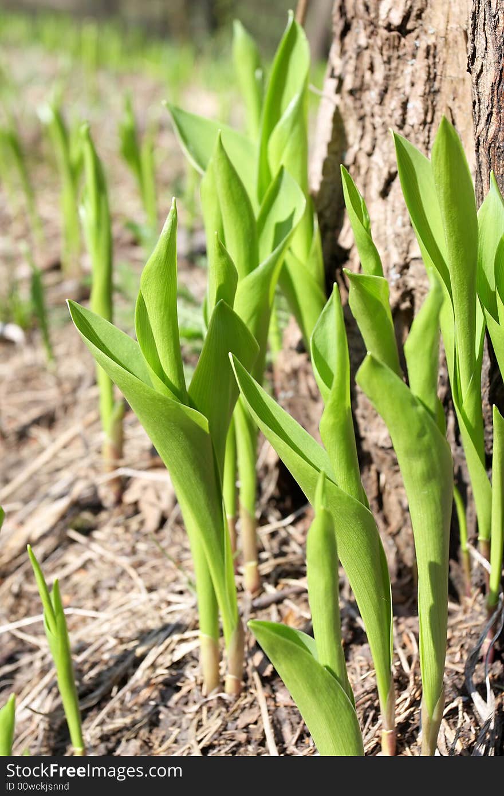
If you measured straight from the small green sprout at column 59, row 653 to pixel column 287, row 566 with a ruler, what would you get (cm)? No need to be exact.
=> 12 cm
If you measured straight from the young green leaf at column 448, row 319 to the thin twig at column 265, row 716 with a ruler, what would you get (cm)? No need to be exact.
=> 14 cm
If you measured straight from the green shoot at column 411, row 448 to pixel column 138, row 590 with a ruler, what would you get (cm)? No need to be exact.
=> 20 cm
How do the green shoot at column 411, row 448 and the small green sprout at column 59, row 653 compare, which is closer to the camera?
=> the green shoot
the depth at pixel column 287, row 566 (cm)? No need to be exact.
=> 43 cm
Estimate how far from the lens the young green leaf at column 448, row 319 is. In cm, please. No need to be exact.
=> 31 cm
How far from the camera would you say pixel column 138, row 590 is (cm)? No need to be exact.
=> 43 cm
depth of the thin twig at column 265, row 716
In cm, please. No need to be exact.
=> 35 cm
